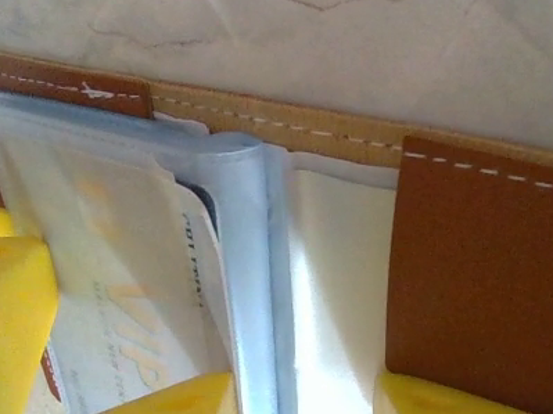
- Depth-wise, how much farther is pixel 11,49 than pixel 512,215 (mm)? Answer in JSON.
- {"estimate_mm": 43}
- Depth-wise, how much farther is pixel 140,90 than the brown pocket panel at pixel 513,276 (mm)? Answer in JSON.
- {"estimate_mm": 22}
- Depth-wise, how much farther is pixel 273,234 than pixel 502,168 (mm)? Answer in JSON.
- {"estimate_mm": 23}
